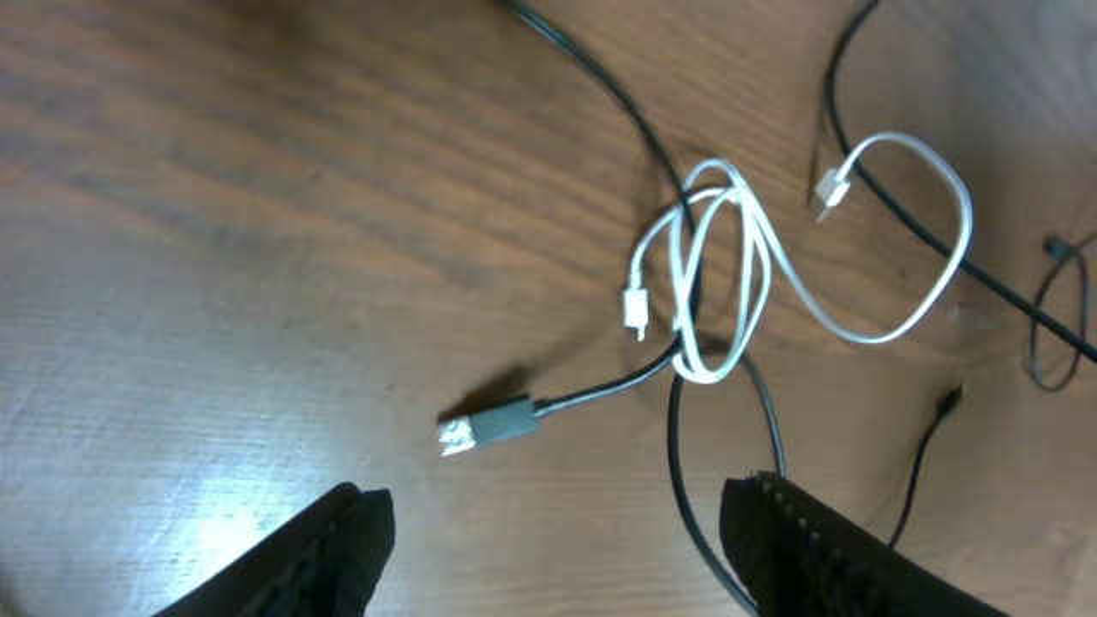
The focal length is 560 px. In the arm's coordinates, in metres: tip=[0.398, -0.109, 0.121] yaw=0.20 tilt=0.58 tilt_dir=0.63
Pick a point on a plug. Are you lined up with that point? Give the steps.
Plug: pixel (832, 187)
Where the gripper would land: (369, 332)
Error right in the image ≈ 0.246 m
Error up in the image ≈ 0.053 m
Image right, in the arm's axes = (cos(yaw), sin(yaw)) = (cos(0.20), sin(0.20)) = (0.980, 0.199)
Image up, in the arm's axes = (-sin(yaw), cos(yaw)) = (-0.199, 0.980)
Move = error right × image right + error up × image up = 0.246 × (0.980, 0.199) + 0.053 × (-0.199, 0.980) = (0.231, 0.101) m
New position = tip + move = (0.398, -0.109) + (0.231, 0.101) = (0.629, -0.008) m
Distance to move = √(0.231² + 0.101²) = 0.252 m
Lined up (within 0.02 m)? 0.252 ≥ 0.02, so no
